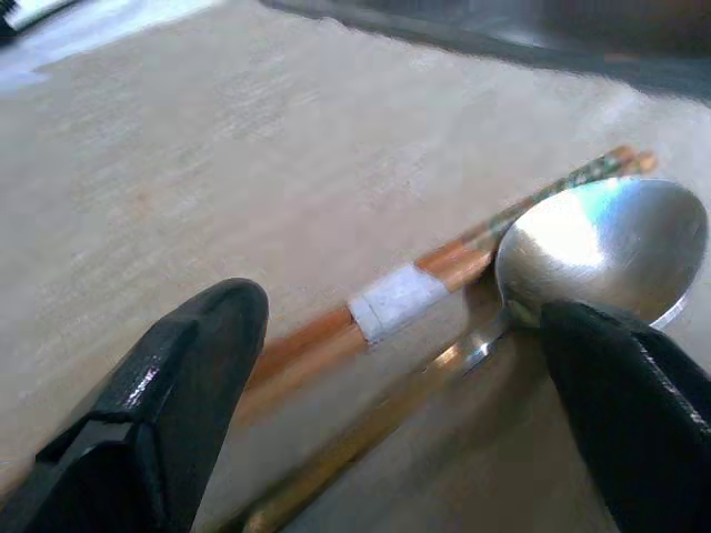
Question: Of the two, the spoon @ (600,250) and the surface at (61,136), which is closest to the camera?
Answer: The spoon @ (600,250).

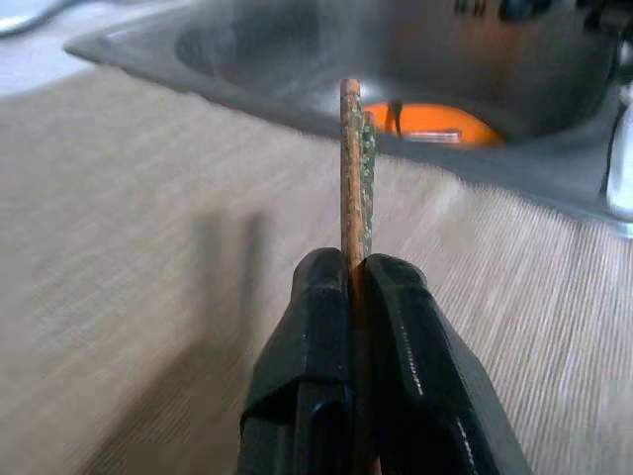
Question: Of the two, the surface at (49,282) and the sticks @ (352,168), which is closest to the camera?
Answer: The sticks @ (352,168).

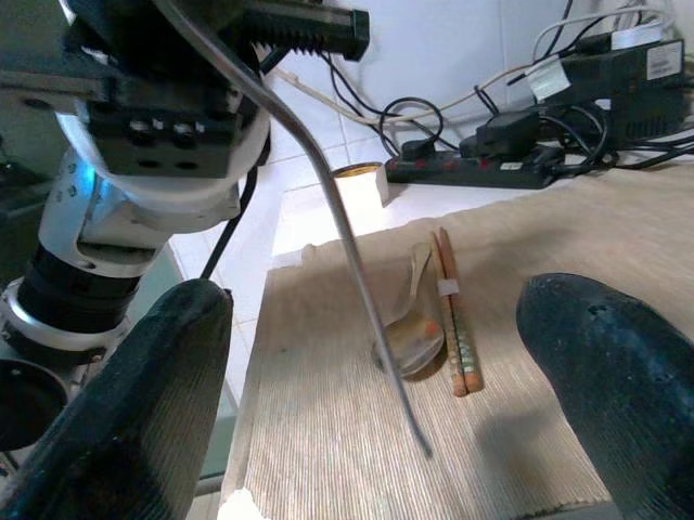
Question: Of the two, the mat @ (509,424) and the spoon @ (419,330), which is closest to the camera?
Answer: The mat.

